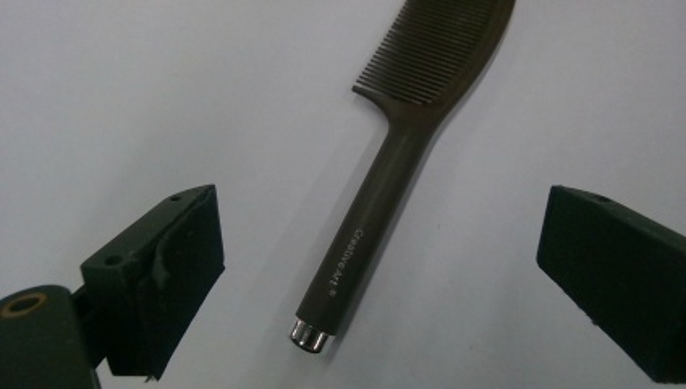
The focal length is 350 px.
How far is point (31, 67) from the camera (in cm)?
20.5
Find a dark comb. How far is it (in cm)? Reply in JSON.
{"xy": [427, 64], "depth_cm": 16.8}
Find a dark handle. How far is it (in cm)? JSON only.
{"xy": [324, 305], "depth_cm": 14.1}
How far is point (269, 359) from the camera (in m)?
0.160
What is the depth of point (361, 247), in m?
0.146
